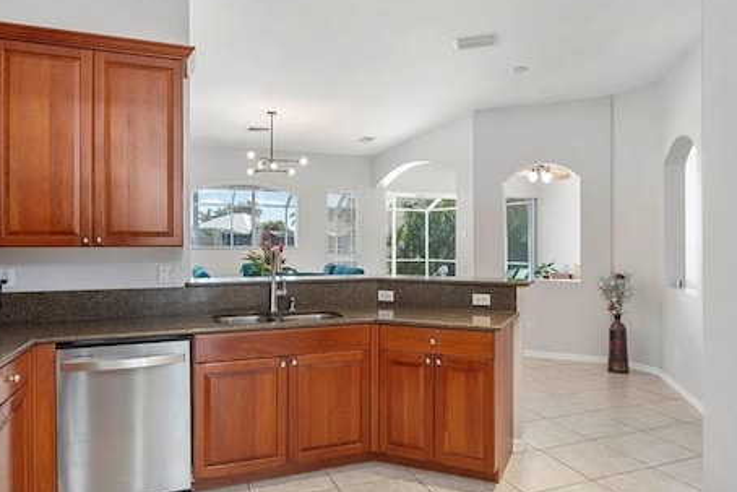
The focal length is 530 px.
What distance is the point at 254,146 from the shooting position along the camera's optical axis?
872 centimetres

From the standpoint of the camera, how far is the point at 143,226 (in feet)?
9.47

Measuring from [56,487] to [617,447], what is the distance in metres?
3.27

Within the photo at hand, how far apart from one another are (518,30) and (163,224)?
2930mm

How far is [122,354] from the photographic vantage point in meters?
2.51

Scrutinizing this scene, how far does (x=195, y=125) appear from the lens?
7.27 m

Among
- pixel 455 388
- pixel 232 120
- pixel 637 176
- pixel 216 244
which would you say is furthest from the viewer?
pixel 216 244

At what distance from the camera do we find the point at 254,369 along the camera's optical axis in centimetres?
280

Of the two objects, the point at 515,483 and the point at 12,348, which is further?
the point at 515,483

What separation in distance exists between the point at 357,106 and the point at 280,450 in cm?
443

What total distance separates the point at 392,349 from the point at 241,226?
21.0 ft

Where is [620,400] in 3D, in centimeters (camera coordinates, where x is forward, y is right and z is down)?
(447, 215, 132)

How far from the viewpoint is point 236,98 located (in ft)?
19.5

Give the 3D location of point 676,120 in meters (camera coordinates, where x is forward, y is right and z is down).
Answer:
(4.74, 2.74, -1.11)

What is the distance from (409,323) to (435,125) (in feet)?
15.8

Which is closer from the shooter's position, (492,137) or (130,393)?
(130,393)

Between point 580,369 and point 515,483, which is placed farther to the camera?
point 580,369

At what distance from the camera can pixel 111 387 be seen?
8.17ft

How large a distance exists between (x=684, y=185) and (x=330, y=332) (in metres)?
4.01

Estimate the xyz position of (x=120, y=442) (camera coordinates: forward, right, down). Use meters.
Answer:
(2.52, -1.21, 0.96)

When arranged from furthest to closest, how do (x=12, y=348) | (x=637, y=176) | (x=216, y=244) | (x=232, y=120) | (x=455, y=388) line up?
(x=216, y=244), (x=232, y=120), (x=637, y=176), (x=455, y=388), (x=12, y=348)

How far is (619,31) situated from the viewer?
13.4 ft

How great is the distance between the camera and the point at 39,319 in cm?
292
